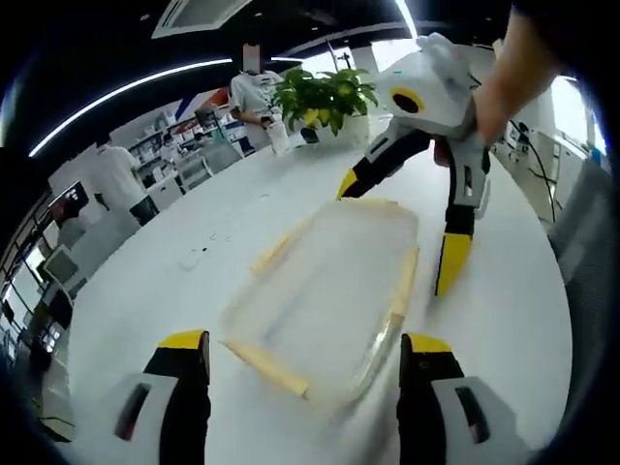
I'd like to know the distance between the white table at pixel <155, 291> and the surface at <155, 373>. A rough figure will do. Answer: 33cm
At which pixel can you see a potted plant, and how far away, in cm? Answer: <322, 92>, 52cm
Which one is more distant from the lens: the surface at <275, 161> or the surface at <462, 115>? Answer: The surface at <275, 161>
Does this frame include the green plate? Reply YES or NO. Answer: NO
